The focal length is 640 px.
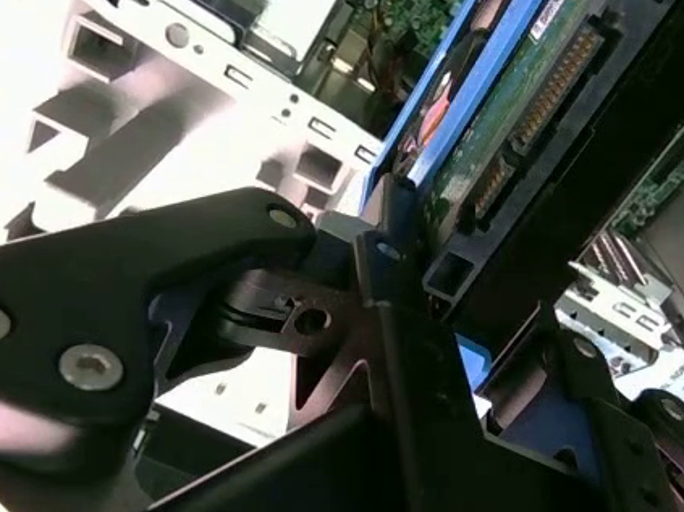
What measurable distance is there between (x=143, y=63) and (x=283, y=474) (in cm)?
40.7

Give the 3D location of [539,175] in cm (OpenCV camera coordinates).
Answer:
(3.7, -1.5, 11.9)

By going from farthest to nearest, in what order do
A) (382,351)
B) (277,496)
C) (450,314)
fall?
(450,314)
(382,351)
(277,496)

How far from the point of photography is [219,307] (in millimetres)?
106

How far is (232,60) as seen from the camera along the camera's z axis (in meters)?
0.256

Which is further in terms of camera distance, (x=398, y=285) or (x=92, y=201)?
(x=92, y=201)

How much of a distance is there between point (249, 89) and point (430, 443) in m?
0.210

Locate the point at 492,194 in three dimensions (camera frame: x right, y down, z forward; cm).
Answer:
(2.9, -1.2, 12.3)

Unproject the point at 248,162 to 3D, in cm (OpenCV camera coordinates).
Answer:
(-6.4, -6.5, 45.5)

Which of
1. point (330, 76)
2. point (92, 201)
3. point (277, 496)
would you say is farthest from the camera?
point (330, 76)

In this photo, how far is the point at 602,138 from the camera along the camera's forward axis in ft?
0.376

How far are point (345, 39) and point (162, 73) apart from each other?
130 mm

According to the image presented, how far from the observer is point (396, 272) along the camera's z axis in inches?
4.48

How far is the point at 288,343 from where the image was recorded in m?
0.112

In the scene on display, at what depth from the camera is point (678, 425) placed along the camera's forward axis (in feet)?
0.362

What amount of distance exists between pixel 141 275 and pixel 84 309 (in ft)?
0.034

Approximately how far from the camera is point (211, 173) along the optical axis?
46.2 cm

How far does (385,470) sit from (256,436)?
0.548 m

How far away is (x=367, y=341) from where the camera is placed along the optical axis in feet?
0.313

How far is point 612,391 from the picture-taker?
112 mm

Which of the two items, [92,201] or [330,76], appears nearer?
[92,201]

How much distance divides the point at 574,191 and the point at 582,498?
59 millimetres

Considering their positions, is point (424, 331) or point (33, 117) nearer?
point (424, 331)
